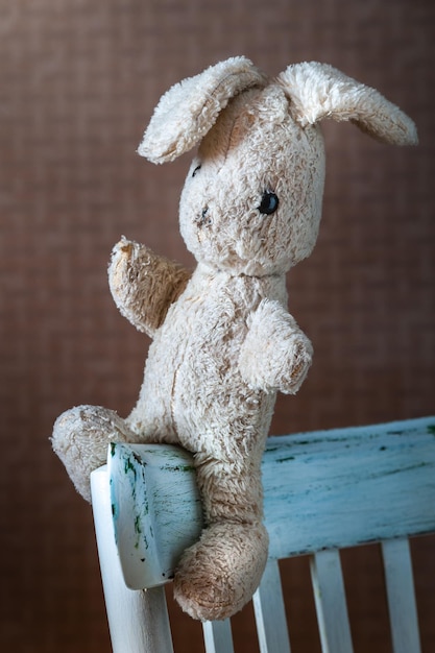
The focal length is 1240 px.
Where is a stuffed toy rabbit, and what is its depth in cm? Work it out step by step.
Position in the image: (227, 299)
Endpoints: (177, 600), (290, 66)
Size in pixels = √((290 - 177)² + (600 - 66)²) = 546 px
Physical size ≈ 28.0 cm
Depth = focal length × physical size / size in pixels = 1240 × 28.0 / 546 = 63.6 cm
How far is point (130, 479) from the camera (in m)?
0.569
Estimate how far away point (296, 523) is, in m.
0.787
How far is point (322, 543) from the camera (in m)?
0.793
